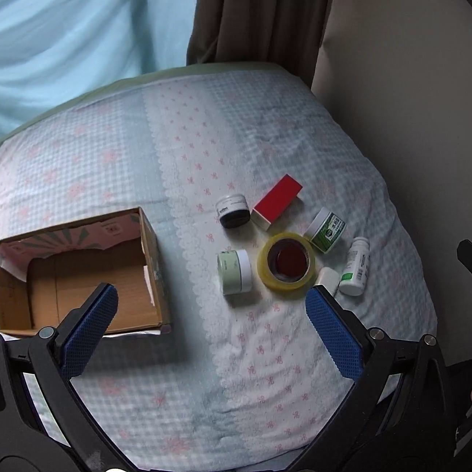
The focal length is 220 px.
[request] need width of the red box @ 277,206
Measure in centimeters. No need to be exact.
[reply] approximately 4 cm
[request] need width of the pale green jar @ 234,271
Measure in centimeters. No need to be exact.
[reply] approximately 5 cm
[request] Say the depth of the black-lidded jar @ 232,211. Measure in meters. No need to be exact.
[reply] approximately 0.36 m
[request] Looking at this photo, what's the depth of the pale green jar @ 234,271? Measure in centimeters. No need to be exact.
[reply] approximately 31 cm
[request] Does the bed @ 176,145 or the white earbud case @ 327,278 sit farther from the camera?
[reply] the bed
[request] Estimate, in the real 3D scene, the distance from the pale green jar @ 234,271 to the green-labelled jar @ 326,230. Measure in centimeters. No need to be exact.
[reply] approximately 17 cm
